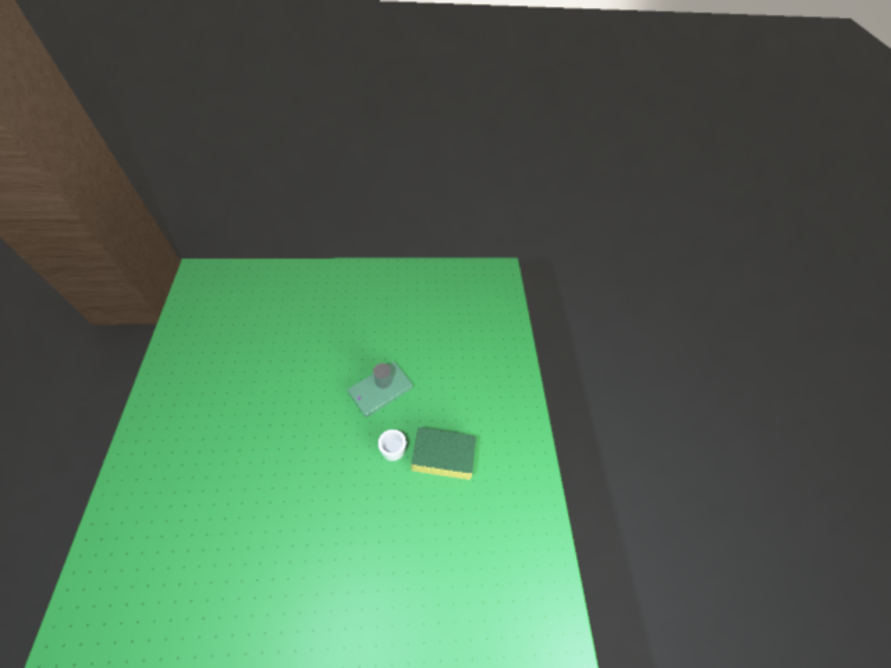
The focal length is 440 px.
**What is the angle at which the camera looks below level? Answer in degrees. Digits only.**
56

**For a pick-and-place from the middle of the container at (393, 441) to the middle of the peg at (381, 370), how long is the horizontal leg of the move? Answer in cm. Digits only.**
14.0

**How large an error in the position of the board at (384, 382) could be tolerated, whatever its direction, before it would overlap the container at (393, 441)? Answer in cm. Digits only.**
5.9

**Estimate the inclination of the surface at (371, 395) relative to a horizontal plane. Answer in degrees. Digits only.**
0

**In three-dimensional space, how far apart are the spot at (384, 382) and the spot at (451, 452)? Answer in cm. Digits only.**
19.3

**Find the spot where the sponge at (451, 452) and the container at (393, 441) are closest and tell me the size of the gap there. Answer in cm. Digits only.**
1.8

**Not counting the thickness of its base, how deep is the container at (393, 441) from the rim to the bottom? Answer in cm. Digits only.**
3.1

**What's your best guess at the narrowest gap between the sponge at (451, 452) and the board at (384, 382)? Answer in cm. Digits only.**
9.0

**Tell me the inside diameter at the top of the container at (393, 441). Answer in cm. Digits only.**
4.0

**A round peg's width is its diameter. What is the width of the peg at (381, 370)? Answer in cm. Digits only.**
3.5

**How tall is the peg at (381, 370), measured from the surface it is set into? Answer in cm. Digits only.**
4.4

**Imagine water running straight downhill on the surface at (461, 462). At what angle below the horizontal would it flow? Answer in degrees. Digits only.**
0

